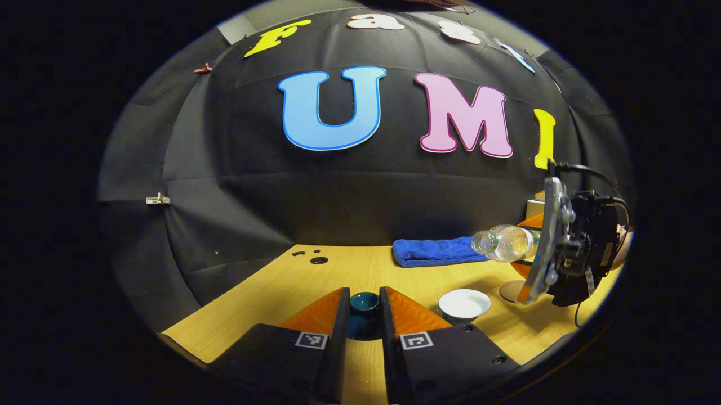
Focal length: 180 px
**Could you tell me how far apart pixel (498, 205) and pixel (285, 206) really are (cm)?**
72.3 centimeters

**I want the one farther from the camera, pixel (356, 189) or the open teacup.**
pixel (356, 189)

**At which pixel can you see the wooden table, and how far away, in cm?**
(281, 293), 29.6 centimeters

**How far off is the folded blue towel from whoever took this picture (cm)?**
47.4 centimeters

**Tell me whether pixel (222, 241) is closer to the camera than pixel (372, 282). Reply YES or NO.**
NO

